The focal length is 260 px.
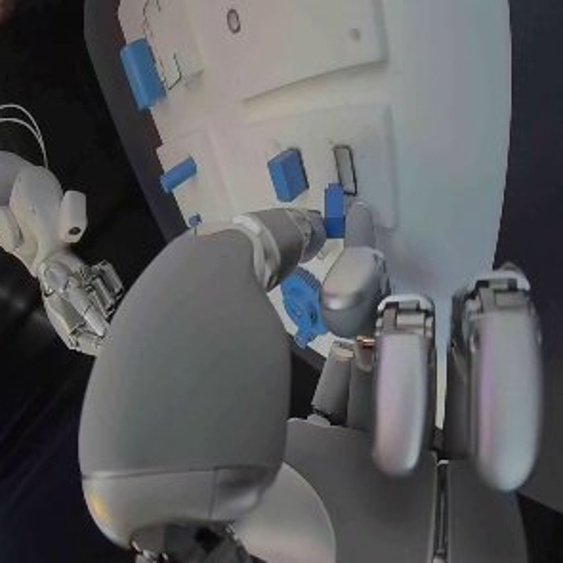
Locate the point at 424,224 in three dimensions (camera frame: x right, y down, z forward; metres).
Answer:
(0.074, -0.024, 0.120)

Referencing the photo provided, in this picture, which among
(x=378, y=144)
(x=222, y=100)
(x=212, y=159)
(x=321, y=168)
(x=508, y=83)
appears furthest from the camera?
(x=212, y=159)

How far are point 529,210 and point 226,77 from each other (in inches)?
7.77

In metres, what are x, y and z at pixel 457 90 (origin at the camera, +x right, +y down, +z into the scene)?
(0.068, -0.061, 0.077)

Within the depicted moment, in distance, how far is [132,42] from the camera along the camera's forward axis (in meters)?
0.20

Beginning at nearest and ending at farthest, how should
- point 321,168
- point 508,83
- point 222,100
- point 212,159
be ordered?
1. point 508,83
2. point 321,168
3. point 222,100
4. point 212,159

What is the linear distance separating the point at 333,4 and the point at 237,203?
184 millimetres

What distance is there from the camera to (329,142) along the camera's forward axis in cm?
12.8

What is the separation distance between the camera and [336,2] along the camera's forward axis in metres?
0.09

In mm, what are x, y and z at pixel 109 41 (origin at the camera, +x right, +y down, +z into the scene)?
(-295, -319, 311)

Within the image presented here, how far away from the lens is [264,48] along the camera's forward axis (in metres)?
0.12

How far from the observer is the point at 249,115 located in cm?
17.3

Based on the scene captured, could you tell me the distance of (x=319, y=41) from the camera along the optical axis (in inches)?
3.98

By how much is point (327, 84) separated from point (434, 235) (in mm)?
84

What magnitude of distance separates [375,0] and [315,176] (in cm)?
8.4

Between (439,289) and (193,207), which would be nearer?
(439,289)

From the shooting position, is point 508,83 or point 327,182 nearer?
point 508,83

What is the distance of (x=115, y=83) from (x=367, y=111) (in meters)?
0.50

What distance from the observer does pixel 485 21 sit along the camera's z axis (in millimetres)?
55

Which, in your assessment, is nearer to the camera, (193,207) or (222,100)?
(222,100)

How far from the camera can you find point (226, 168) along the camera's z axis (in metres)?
0.23

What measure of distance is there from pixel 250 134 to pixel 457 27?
0.14m

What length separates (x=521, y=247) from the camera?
88mm
